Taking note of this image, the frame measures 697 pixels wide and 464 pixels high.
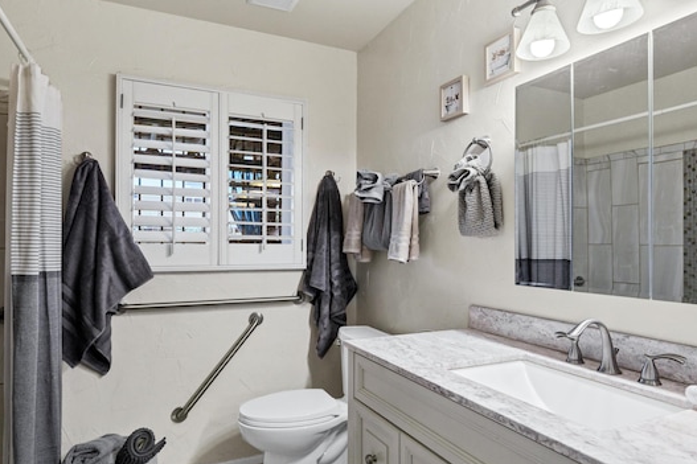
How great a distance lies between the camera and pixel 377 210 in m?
2.28

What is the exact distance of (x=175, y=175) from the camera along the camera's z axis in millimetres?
2272

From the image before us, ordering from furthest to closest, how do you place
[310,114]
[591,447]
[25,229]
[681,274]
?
[310,114] → [25,229] → [681,274] → [591,447]

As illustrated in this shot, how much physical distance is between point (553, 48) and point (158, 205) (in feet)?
5.99

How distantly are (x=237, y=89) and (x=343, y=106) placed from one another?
2.11ft

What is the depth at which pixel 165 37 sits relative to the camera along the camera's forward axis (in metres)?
2.37

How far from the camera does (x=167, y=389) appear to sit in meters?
2.28

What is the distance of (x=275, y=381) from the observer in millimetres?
2520

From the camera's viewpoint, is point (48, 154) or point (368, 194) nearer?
point (48, 154)

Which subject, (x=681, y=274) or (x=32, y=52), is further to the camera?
(x=32, y=52)

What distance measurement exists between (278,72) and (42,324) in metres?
1.73

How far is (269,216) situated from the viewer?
8.20 ft

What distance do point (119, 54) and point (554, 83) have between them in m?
2.00

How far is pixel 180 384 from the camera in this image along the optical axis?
231 centimetres

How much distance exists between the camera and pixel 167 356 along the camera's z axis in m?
2.29

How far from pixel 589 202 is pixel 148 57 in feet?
6.99

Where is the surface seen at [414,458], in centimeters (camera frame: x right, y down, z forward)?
(18, 60, 119)

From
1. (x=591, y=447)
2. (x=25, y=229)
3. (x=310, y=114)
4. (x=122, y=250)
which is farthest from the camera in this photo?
(x=310, y=114)

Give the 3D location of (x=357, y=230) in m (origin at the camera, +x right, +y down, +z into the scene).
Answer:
(0.05, -0.01, 2.45)

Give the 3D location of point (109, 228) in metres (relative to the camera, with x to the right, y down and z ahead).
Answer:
(-1.10, -0.02, 2.07)

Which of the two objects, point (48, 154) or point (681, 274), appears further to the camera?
point (48, 154)

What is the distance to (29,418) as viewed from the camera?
5.44 feet

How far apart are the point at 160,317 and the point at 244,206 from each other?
71cm
